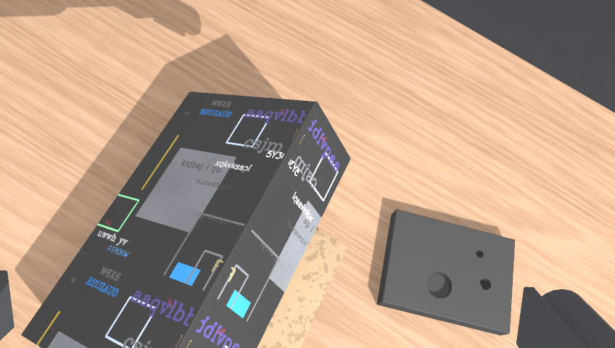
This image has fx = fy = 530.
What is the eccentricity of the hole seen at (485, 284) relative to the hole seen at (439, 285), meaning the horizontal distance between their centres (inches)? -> 1.0 in
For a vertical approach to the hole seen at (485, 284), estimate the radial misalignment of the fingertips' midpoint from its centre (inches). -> 5.4 in
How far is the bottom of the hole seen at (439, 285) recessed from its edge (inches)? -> 0.2 in
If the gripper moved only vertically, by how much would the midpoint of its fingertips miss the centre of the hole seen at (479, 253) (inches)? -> 5.6 in
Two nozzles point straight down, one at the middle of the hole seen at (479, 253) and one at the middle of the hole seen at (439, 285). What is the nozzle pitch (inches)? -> 1.2 in
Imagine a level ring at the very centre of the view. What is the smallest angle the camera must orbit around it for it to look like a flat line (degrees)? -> 66°
